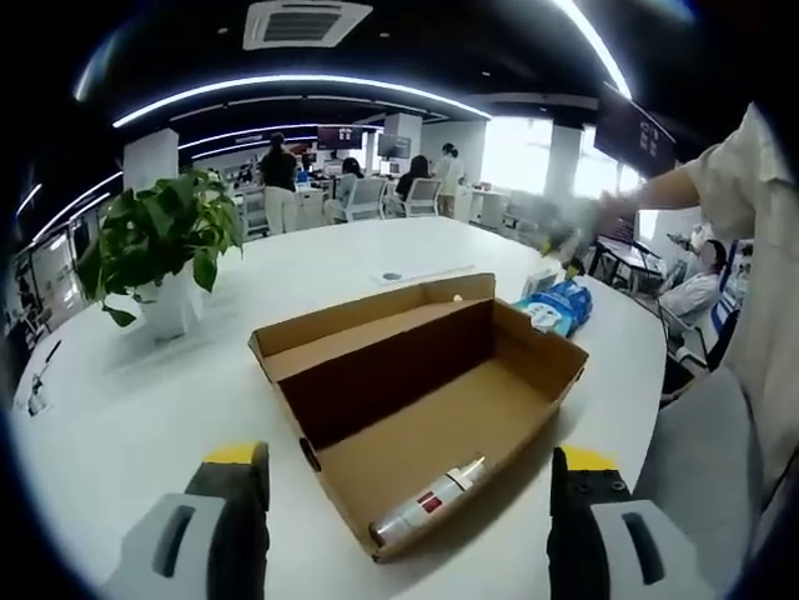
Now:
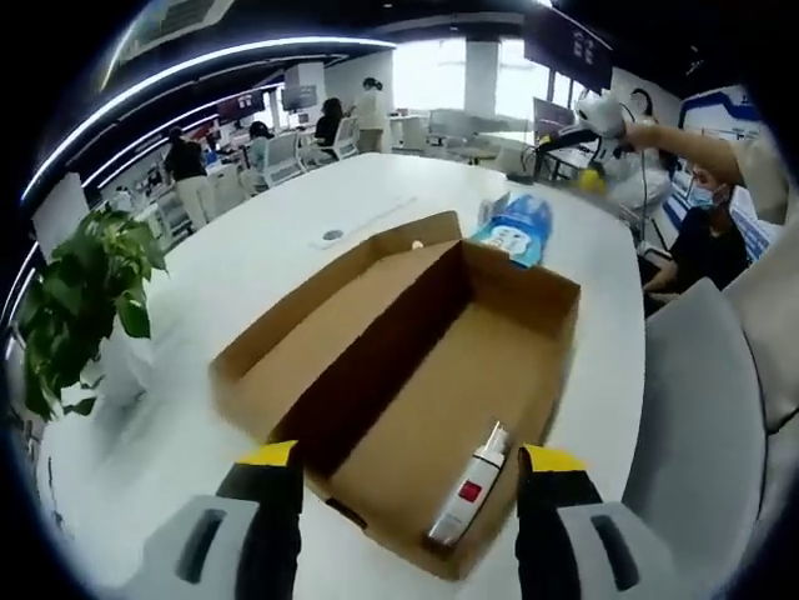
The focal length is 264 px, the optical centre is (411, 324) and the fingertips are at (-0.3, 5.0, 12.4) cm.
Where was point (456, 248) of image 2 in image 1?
[486, 304]
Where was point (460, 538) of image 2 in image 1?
[402, 538]
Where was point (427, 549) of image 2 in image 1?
[374, 539]
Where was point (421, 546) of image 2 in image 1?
[370, 536]
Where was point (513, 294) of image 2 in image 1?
[529, 356]
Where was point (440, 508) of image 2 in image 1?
[396, 507]
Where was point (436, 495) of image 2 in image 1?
[399, 500]
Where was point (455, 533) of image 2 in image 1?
[400, 533]
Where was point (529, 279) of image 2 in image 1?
[544, 343]
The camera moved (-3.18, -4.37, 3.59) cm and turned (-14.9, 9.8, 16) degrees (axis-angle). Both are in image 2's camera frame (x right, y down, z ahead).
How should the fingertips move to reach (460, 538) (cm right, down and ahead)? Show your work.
Same point in image 1: (402, 538)
Lens distortion: too large to triangulate
Estimated depth ~ 15.0 cm
Right of the camera ~ 3.7 cm
Down from the camera ~ 16.3 cm
Offset = (right, down, depth) - fingertips = (3.7, 16.3, 15.0) - (-0.3, 5.0, 12.4) = (4.0, 11.3, 2.6) cm
Between the fingers? no
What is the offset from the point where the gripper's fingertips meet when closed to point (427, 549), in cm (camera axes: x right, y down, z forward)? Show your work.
Same point in image 1: (374, 539)
Lens distortion: too large to triangulate
Estimated depth ~ 14.8 cm
Right of the camera ~ 1.2 cm
Down from the camera ~ 17.3 cm
Offset = (right, down, depth) - fingertips = (1.2, 17.3, 14.8) - (-0.3, 5.0, 12.4) = (1.5, 12.3, 2.4) cm
Between the fingers? no
